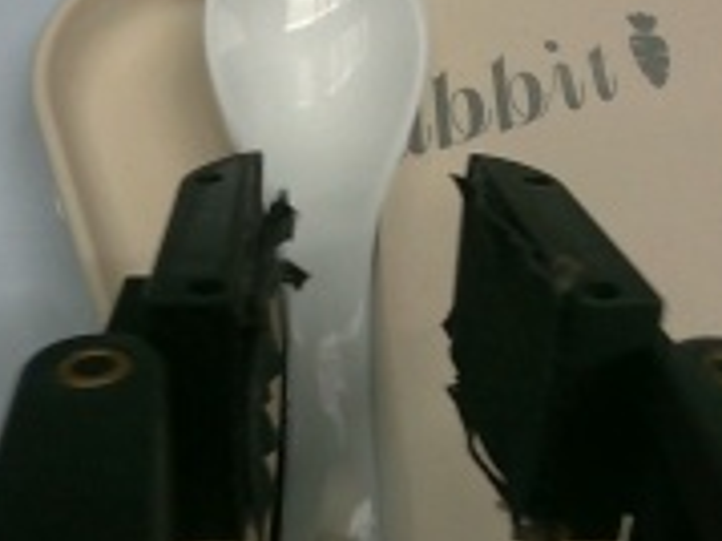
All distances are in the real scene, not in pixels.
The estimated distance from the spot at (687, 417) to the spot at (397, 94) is 10.4 cm.
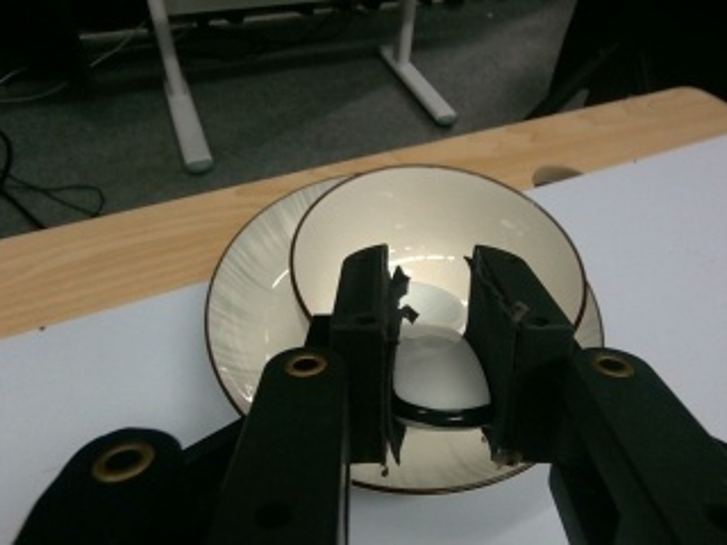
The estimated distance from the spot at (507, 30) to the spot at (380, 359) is 228.7 cm.
